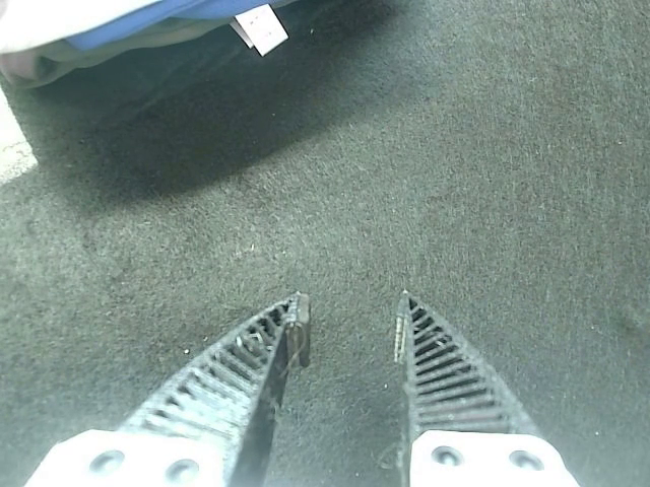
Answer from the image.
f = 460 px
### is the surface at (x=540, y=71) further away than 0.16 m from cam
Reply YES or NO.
YES

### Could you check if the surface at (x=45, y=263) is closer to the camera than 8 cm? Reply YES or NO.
NO

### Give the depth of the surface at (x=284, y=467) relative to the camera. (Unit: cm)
14.6 cm

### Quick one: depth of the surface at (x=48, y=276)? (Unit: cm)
16.7 cm

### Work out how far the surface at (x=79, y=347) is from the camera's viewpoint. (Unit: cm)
16.0 cm

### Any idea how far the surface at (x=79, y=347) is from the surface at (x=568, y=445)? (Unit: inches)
6.5 in

